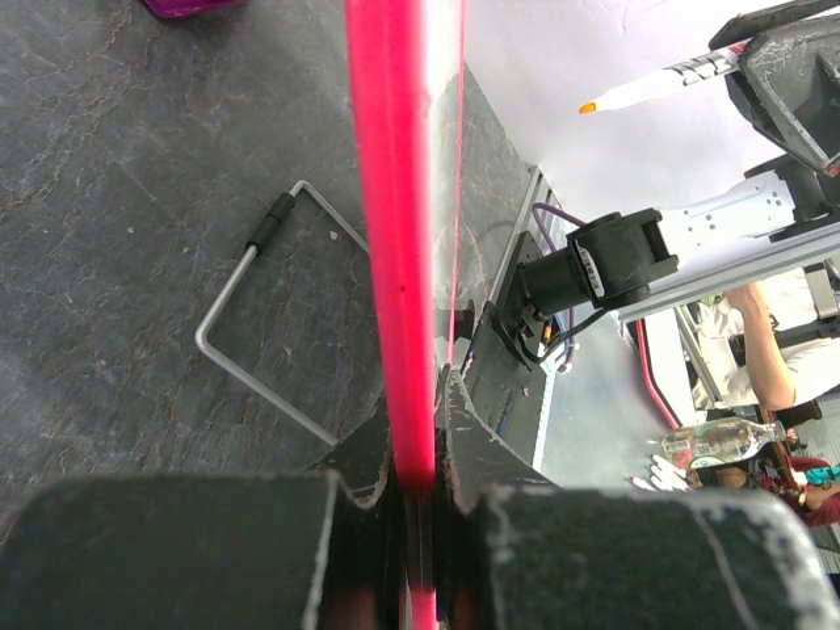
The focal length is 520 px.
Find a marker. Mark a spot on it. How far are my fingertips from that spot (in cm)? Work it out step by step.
Where the fingertips would meet: pixel (419, 383), depth ≈ 14.9 cm
Marker: pixel (663, 82), depth ≈ 20.2 cm
Ahead = object depth − fingertip depth = 20.2 − 14.9 = 5.3 cm
Right of the fingertips ≈ 9.5 cm
Down from the fingertips ≈ -11.2 cm
Straight-line distance = √(ahead² + right² + down²) = √(5.3² + 9.5² + (-11.2)²) = 15.6 cm
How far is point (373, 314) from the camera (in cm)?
35.3
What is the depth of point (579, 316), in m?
0.699
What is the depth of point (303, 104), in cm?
36.7
